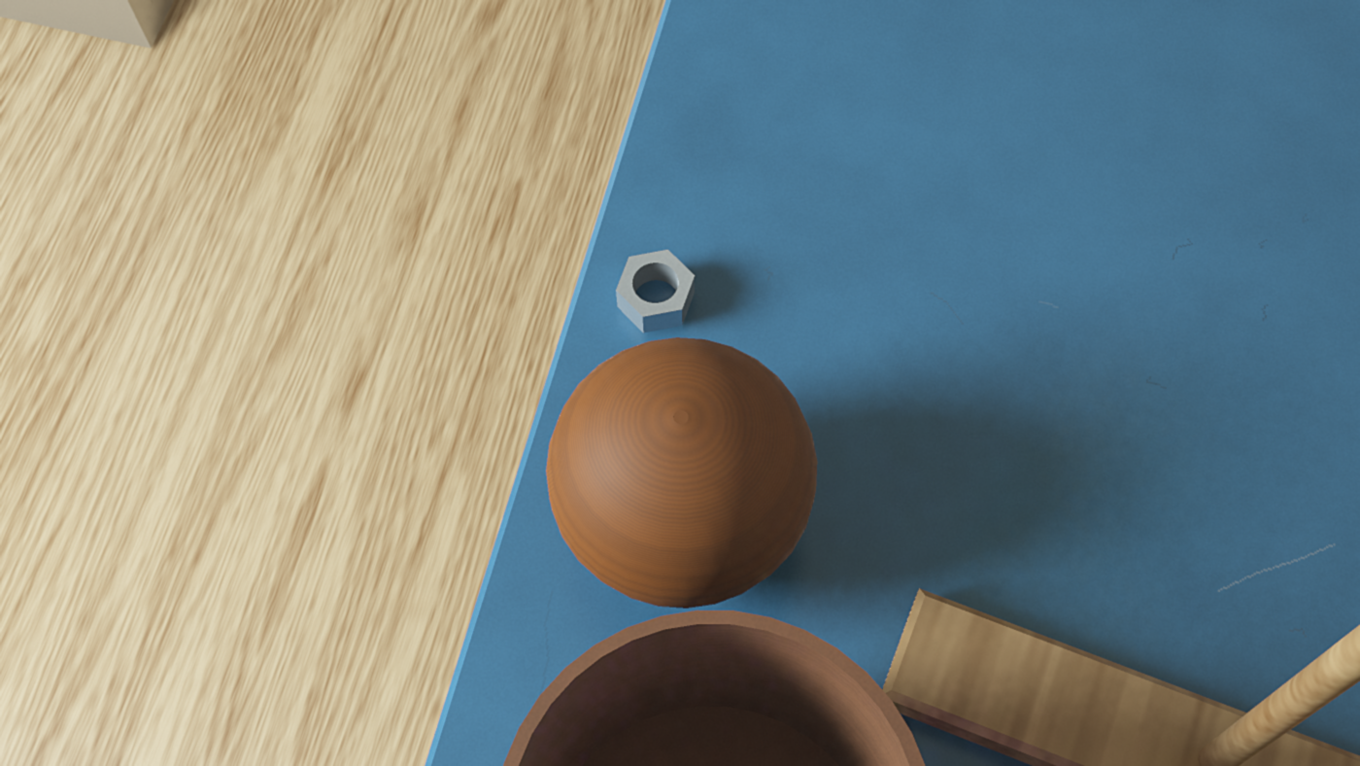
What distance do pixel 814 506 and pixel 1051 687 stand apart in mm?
77

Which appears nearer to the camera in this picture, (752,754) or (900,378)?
(752,754)

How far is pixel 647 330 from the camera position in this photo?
0.457 m

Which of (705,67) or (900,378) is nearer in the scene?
(900,378)

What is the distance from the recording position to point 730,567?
0.381 m

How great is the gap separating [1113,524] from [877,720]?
4.73 inches

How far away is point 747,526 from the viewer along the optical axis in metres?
0.377

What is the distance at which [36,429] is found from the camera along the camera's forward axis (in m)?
1.332

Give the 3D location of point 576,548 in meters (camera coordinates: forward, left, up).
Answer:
(0.391, 0.025, -0.040)

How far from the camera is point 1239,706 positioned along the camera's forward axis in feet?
1.352

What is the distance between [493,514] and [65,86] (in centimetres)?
57.9

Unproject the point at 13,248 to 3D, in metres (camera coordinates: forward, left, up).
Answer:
(1.403, 0.573, 0.116)

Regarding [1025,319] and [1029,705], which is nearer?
[1029,705]

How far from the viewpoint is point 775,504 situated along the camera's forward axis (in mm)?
380

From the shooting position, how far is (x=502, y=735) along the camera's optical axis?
41.1cm

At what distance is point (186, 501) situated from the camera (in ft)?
4.278

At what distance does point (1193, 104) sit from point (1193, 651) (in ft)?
0.555

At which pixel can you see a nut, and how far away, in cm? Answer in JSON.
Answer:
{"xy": [650, 271], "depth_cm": 46.0}
